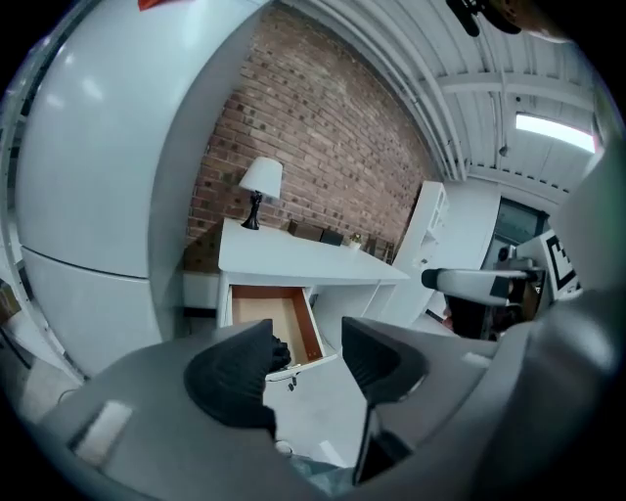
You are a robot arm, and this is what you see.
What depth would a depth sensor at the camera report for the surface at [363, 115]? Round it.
38 inches
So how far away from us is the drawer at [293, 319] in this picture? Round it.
23 inches
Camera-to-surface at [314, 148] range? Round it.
35 inches
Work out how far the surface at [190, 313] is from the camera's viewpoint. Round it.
32 inches
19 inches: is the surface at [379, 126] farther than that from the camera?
yep
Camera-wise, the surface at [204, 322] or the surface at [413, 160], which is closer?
the surface at [204, 322]
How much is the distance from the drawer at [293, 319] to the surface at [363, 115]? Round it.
62 inches
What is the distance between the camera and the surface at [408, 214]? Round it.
74 inches
